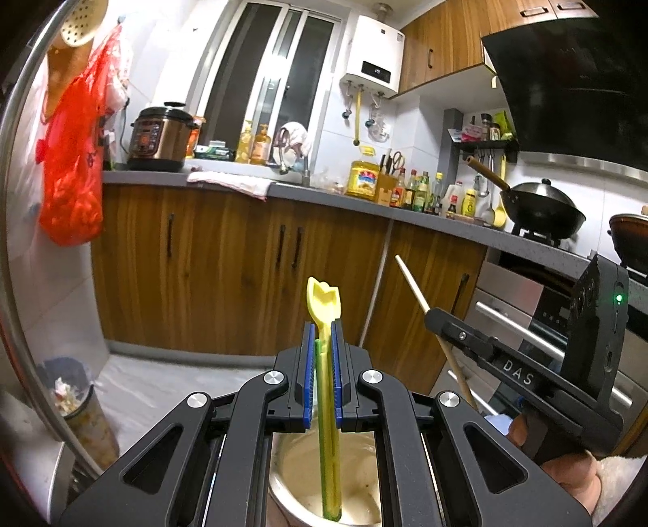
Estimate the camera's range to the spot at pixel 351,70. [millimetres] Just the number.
1080

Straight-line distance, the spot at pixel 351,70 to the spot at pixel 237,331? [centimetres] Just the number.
146.4

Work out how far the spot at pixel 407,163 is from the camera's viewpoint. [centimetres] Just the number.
127.8

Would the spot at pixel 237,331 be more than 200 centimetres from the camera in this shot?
no

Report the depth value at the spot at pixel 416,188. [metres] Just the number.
1.221

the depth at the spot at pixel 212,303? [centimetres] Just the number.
86.6

